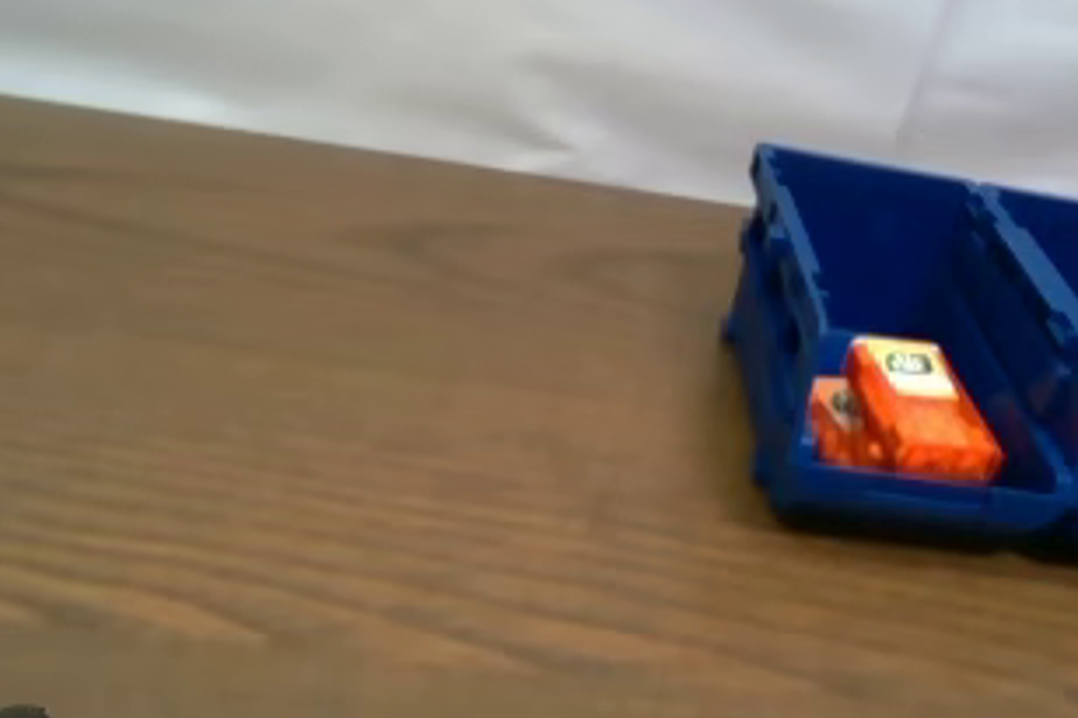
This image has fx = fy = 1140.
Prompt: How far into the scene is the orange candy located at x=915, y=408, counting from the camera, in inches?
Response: About 15.3 inches from the camera.

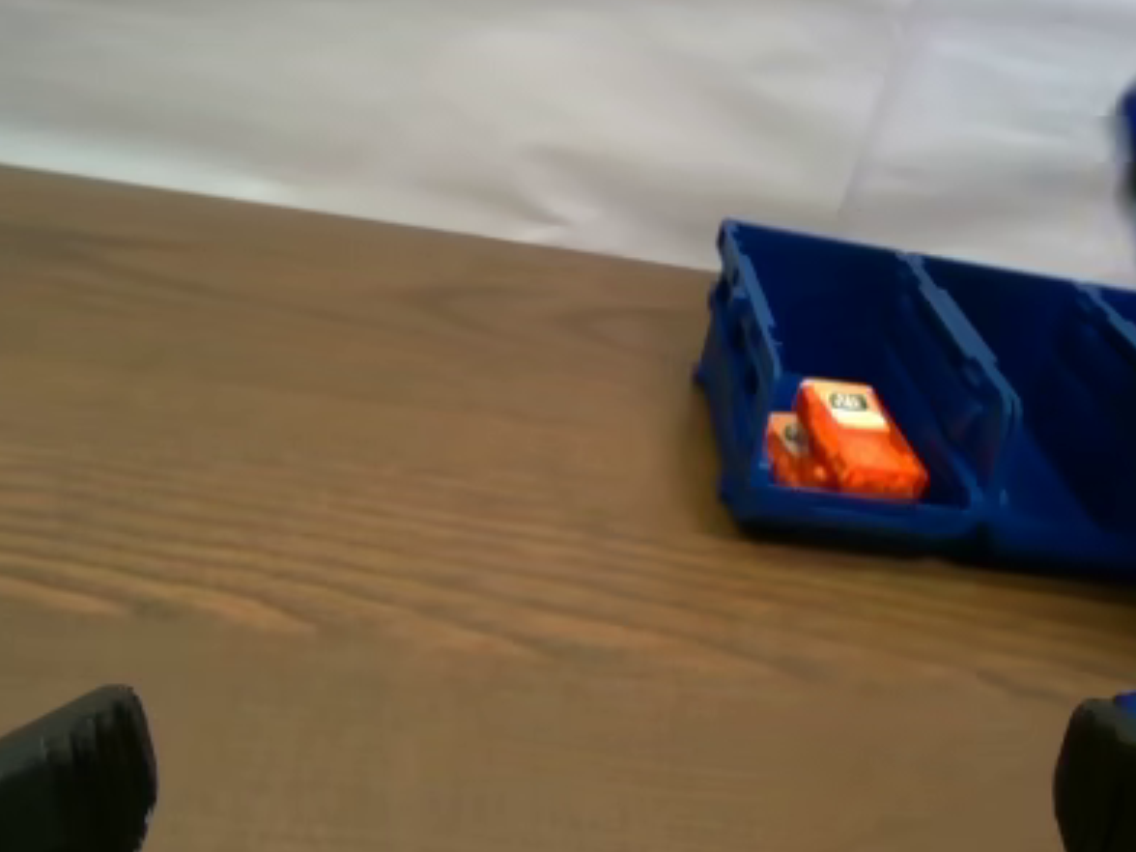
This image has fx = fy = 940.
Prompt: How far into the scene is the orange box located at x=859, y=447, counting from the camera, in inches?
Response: About 15.1 inches from the camera.

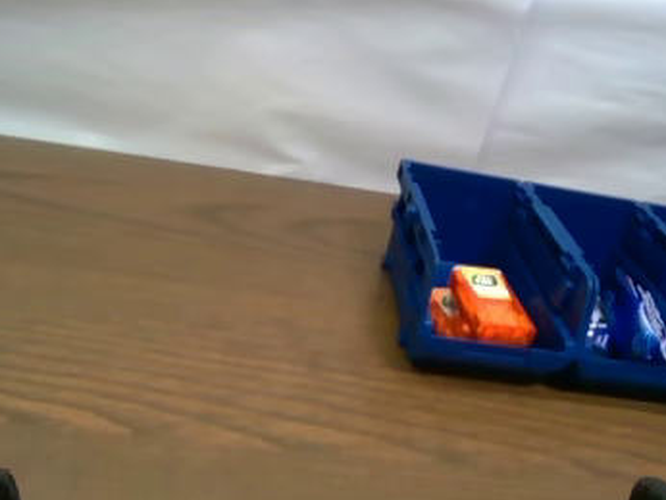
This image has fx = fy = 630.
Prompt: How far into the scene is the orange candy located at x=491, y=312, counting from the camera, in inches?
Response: About 15.1 inches from the camera.

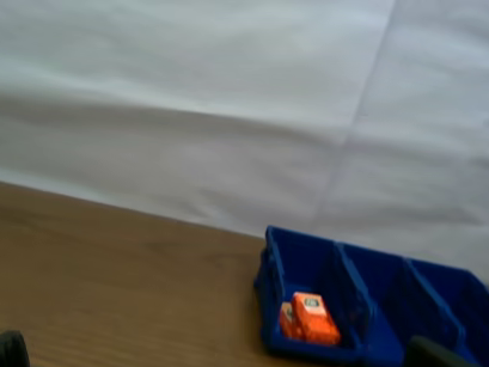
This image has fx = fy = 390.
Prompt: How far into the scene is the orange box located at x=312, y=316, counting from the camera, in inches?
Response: About 16.3 inches from the camera.

